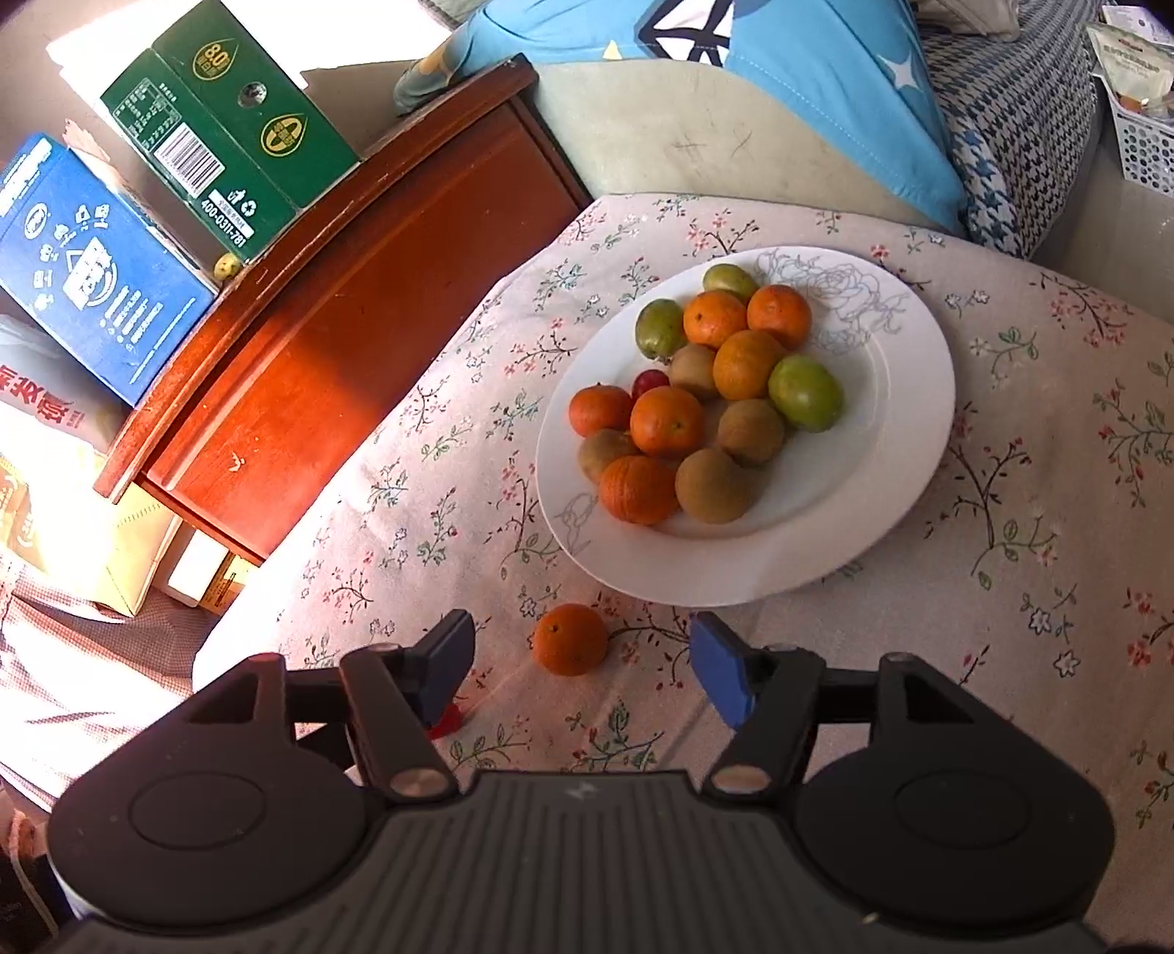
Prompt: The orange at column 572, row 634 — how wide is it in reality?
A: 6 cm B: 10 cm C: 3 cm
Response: C

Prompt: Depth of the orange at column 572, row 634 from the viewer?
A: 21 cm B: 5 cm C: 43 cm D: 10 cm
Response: A

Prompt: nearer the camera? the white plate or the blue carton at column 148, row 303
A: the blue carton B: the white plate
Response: B

